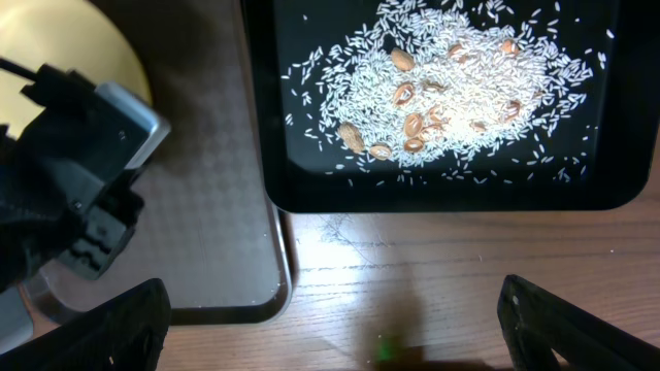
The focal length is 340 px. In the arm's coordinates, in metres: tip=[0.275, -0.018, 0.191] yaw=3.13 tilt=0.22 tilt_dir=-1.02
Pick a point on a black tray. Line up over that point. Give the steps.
Black tray: at (620, 108)
Spot straight below the gripper: (355, 168)
Error right in the image ≈ 0.192 m
Error up in the image ≈ 0.054 m
Image right, in the arm's axes = (cos(yaw), sin(yaw)) = (cos(3.13), sin(3.13)) = (-1.000, 0.012)
Image up, in the arm's axes = (-sin(yaw), cos(yaw)) = (-0.012, -1.000)
Move = error right * image right + error up * image up = 0.192 * (-1.000, 0.012) + 0.054 * (-0.012, -1.000) = (-0.193, -0.052) m
Target = tip + move = (0.275, -0.018) + (-0.193, -0.052) = (0.082, -0.070) m
Length of the move = sqrt((-0.193)^2 + (-0.052)^2) = 0.200 m
Lined up already (within 0.02 m)? 0.200 >= 0.02, so no
